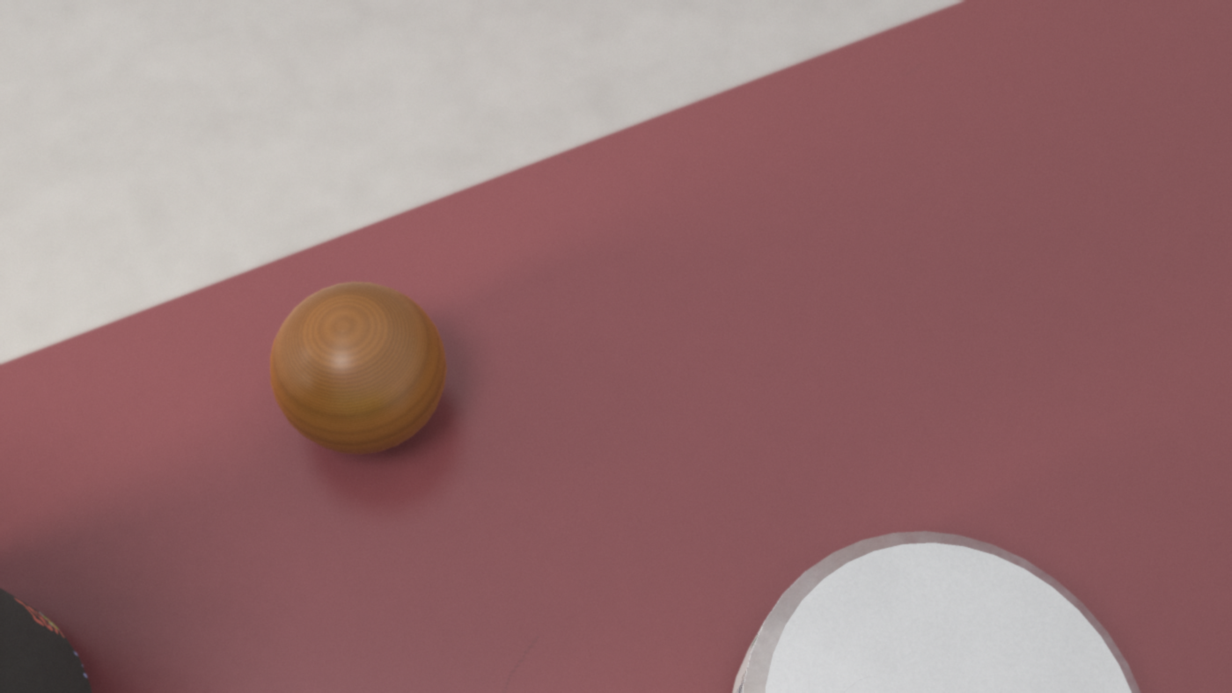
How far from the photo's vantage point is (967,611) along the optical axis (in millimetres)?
235

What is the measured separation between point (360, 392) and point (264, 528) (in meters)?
0.050

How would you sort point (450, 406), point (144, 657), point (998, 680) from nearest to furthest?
1. point (998, 680)
2. point (144, 657)
3. point (450, 406)

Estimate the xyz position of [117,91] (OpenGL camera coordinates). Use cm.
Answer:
(-55.7, 28.6, -123.8)

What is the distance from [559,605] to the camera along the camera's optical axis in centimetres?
26.8

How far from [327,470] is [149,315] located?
0.070m

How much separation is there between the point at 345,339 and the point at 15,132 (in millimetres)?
1146

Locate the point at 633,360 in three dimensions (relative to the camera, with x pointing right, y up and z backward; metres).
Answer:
(0.005, -0.004, -0.301)

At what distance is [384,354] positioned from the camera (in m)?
0.255

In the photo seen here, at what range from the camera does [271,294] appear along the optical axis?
30.7cm

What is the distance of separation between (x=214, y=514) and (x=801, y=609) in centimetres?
14.6

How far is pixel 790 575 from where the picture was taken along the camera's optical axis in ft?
0.898

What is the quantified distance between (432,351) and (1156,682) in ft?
0.623

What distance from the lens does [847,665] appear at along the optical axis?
0.751 ft

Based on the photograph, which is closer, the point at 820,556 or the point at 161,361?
the point at 820,556

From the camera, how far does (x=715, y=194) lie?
1.075ft

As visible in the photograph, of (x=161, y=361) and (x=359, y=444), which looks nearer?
(x=359, y=444)

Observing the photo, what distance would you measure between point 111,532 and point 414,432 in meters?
0.079

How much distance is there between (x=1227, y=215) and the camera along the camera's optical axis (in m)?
0.330

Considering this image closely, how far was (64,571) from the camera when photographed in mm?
269

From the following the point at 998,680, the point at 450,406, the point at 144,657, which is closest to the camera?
the point at 998,680

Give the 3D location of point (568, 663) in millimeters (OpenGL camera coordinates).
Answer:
(-11, -75, -262)
